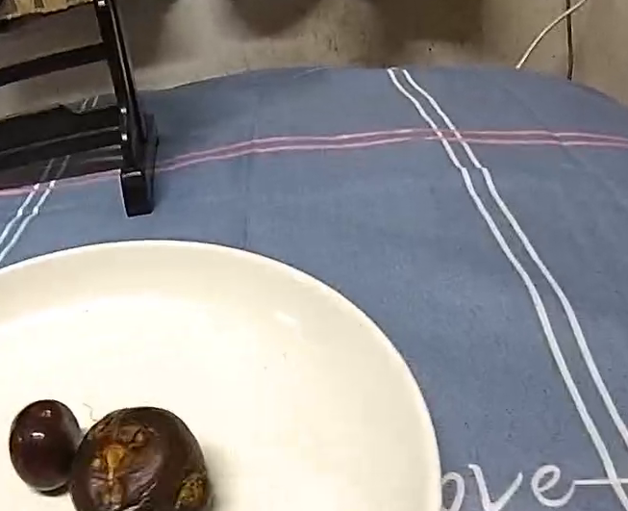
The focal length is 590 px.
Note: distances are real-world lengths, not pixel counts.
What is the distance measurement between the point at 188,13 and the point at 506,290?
88.1 centimetres

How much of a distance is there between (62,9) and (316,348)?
802mm

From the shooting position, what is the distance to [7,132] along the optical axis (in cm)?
40.8

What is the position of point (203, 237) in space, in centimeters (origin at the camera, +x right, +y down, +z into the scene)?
(-6.3, -1.1, 33.6)

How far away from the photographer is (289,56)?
1.032 m

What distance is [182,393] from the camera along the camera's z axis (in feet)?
0.719

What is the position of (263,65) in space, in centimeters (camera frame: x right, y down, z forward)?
(-7.6, -34.6, 104.1)

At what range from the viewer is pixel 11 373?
22.9 centimetres

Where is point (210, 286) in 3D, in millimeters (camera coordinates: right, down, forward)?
(-44, 13, 250)

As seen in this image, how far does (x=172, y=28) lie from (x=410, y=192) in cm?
79.0

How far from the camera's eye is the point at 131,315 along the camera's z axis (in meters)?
0.252

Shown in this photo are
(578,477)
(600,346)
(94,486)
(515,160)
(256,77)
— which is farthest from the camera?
(256,77)

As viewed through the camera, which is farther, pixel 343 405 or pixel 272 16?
pixel 272 16

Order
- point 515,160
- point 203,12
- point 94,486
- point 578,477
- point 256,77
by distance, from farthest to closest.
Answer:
1. point 203,12
2. point 256,77
3. point 515,160
4. point 578,477
5. point 94,486

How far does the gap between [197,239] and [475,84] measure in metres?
0.317

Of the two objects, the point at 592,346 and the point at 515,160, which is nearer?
the point at 592,346

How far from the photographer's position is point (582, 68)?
1.006m

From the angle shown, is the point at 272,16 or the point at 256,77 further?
the point at 272,16

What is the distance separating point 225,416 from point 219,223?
159 millimetres

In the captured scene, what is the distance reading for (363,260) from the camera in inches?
11.56

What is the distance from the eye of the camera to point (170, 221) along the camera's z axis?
36.2 centimetres

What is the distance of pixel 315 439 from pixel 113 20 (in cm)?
31.6

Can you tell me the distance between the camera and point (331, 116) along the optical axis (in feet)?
1.504
